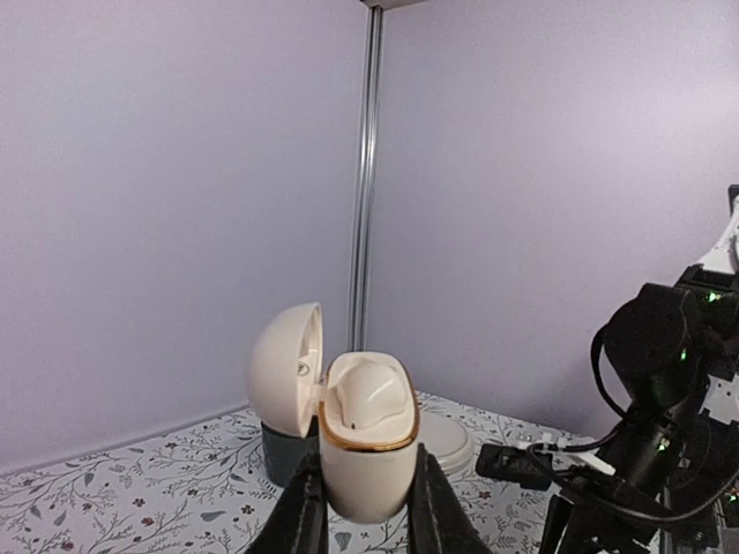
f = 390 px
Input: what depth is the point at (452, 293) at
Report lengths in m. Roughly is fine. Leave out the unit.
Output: 0.83
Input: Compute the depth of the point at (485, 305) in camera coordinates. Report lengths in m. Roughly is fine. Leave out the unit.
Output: 0.78
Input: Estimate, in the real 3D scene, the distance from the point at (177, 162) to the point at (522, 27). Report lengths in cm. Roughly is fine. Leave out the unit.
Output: 73
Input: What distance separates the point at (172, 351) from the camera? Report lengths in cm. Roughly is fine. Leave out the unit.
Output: 59
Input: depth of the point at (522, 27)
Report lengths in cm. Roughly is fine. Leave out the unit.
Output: 68
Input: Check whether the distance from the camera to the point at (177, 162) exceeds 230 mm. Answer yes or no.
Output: Yes
